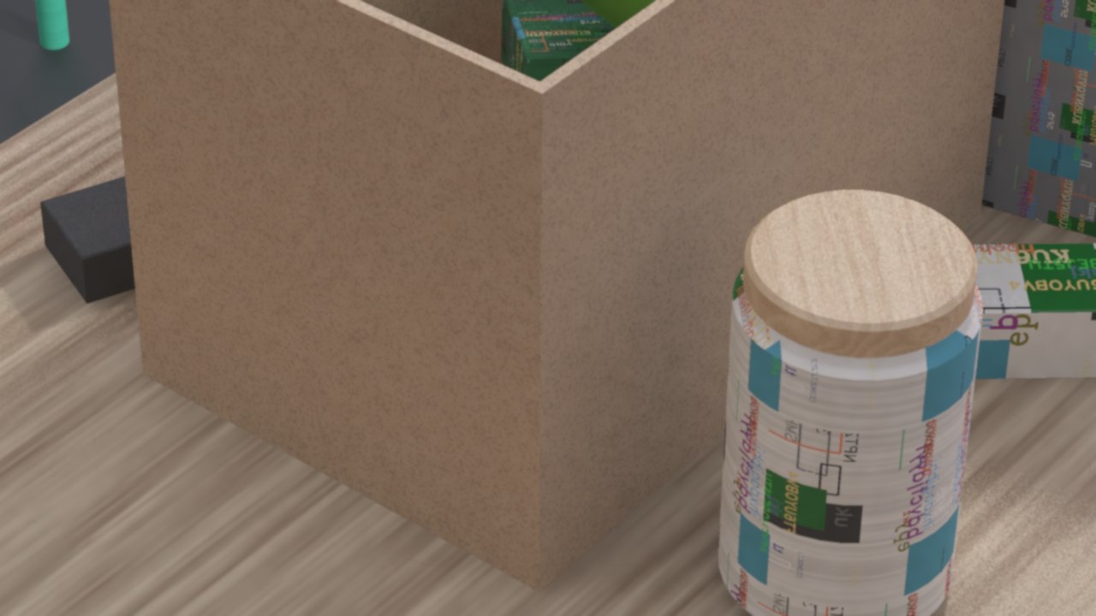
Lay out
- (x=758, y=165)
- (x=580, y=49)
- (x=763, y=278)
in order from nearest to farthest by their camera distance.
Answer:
(x=763, y=278) → (x=758, y=165) → (x=580, y=49)

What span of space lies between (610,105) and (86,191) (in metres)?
0.329

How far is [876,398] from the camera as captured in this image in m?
1.081

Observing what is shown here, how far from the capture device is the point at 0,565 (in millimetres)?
1188

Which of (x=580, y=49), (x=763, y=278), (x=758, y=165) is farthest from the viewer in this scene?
(x=580, y=49)

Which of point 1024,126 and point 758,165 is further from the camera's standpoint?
point 1024,126

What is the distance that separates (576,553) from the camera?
1.191 meters

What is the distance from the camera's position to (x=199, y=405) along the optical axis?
4.137 feet

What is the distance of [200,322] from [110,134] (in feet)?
0.657

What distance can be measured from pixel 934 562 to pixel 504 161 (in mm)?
218

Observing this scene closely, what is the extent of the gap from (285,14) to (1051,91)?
14.34 inches

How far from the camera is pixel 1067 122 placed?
132.5 cm

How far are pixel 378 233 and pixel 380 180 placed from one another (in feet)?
0.078

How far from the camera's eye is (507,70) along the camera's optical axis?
3.457ft

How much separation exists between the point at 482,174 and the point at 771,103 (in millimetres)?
141

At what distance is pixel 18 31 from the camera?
3100mm

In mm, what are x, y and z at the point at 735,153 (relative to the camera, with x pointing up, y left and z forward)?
(56, -68, 1167)

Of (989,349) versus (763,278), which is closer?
(763,278)

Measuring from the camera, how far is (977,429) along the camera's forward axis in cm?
125.3

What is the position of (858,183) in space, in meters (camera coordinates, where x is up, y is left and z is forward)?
(0.049, -0.121, 1.258)

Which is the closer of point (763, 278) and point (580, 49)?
point (763, 278)

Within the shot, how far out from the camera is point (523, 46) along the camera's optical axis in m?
1.267

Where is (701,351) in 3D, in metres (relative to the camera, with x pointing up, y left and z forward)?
(-0.016, -0.058, 1.207)
